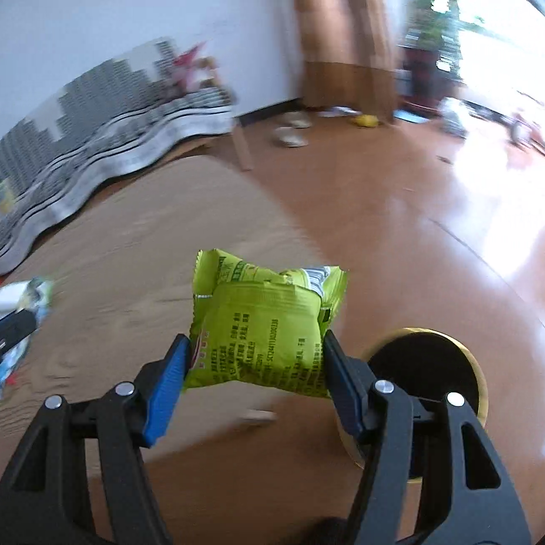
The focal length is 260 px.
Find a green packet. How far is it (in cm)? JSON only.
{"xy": [258, 328], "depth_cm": 9.8}
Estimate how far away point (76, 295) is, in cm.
31.2
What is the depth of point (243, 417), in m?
0.17
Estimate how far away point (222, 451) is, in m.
0.51
